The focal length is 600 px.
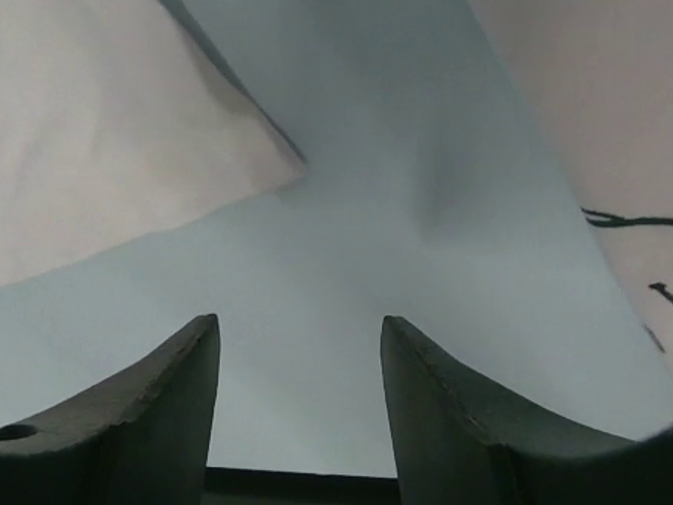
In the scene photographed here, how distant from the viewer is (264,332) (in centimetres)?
25.8

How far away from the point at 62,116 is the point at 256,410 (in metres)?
0.182

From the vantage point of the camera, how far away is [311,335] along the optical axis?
0.249 meters

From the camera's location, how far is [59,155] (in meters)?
0.212

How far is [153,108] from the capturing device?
18.5cm

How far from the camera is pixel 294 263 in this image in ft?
0.719

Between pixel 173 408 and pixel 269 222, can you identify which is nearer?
pixel 173 408

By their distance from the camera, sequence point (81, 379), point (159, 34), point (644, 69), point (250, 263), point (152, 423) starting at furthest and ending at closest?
point (81, 379) → point (250, 263) → point (159, 34) → point (644, 69) → point (152, 423)

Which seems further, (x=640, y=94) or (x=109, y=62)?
(x=109, y=62)

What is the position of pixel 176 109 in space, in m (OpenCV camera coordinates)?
(-0.051, -0.045, 0.183)

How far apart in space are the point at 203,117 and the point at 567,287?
12.5 cm

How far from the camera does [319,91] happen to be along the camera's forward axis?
163 millimetres

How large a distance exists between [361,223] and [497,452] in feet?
0.436

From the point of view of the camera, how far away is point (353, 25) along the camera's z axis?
0.463 feet

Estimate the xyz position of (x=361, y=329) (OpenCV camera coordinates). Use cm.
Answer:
(0.9, 3.2, 23.6)

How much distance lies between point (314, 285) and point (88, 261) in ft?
0.353

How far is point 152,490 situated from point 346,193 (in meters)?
0.118

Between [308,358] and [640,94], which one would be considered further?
[308,358]

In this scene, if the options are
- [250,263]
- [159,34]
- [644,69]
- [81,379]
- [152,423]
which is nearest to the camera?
[152,423]

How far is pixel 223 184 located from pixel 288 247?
0.111 ft

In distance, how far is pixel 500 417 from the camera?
0.081 metres

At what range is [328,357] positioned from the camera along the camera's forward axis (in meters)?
0.257

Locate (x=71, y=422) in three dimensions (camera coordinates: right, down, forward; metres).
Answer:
(-0.037, 0.024, 0.078)
